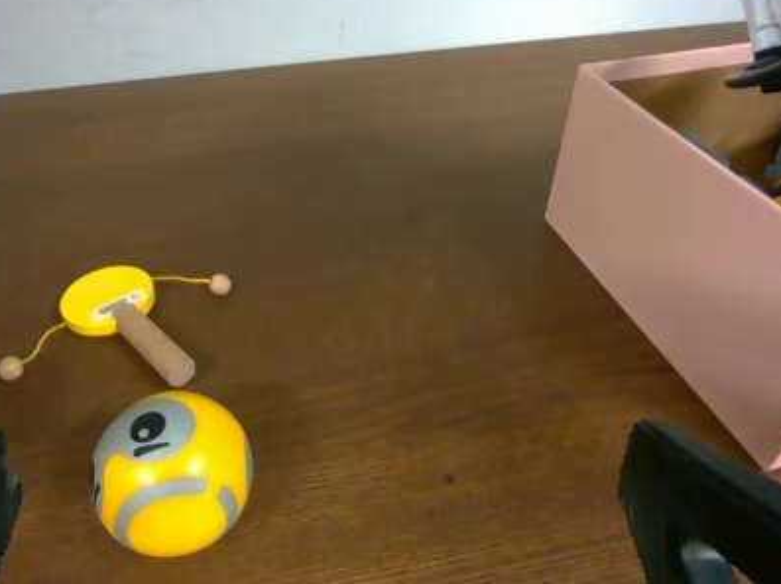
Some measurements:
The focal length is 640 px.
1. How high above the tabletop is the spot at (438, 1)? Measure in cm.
4.6
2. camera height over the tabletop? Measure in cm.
24.3
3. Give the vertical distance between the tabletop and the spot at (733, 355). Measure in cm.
3.3
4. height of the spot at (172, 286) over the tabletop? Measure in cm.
0.0
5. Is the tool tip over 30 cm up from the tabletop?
no
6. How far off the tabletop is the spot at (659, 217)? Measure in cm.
6.3
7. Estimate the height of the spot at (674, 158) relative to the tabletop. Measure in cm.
9.4
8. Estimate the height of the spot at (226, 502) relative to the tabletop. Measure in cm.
3.5
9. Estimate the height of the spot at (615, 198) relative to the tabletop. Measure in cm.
5.4
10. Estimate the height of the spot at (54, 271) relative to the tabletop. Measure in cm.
0.0
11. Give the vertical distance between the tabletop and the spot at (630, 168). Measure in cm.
7.5
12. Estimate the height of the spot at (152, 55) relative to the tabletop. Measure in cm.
2.1
